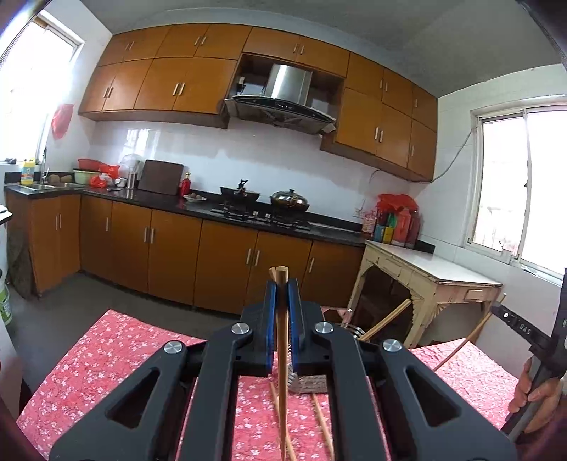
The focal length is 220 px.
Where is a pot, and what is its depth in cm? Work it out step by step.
Position in the image: (288, 200)
Edge pixels: (271, 195), (307, 202)
Span in the image = sqrt((307 - 271)^2 + (202 - 195)^2) = 37 px
Real span: about 27.4 cm
Distance = focal length * real span / span in the image = 220 * 27.4 / 37 = 162.9 cm
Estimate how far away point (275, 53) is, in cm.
132.4
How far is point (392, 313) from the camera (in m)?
0.345
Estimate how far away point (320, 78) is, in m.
1.533
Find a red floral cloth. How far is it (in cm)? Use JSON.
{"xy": [117, 344], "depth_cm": 29.1}
